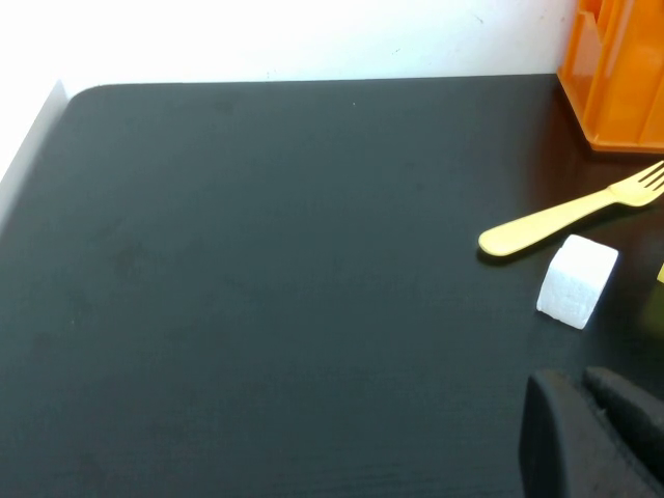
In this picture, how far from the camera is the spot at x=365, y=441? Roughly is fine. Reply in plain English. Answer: The spot at x=365, y=441 appears at a camera distance of 34 centimeters.
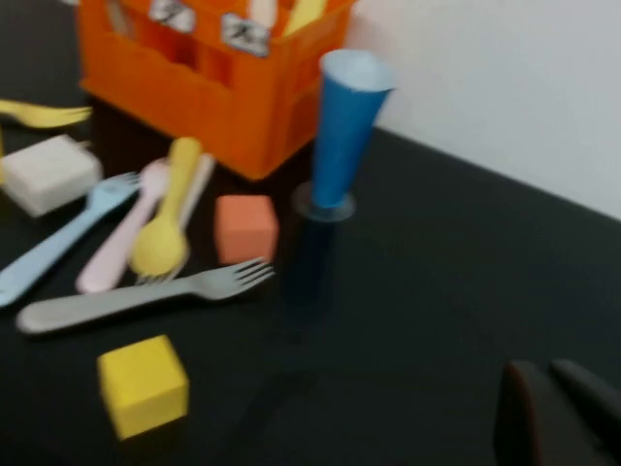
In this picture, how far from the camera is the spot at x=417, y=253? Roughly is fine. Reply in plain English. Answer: The spot at x=417, y=253 appears at a camera distance of 48 centimeters.
